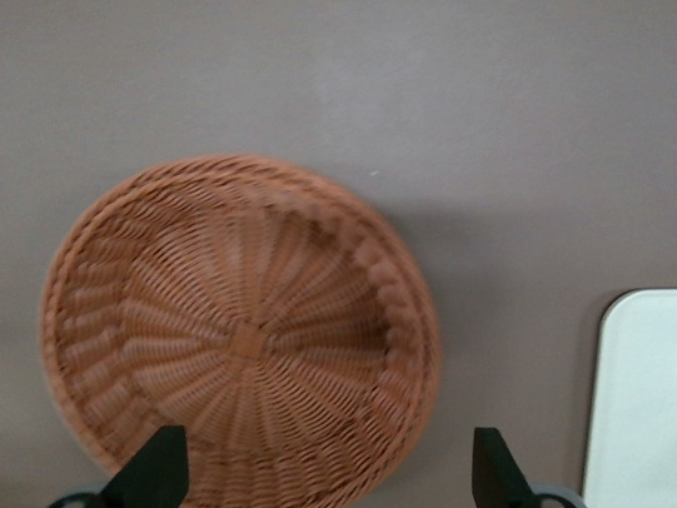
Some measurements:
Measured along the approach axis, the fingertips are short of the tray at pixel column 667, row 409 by 9.7in.
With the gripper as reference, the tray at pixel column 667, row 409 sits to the right.
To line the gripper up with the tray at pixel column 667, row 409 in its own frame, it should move 10.8in to the right and 4.2in down.
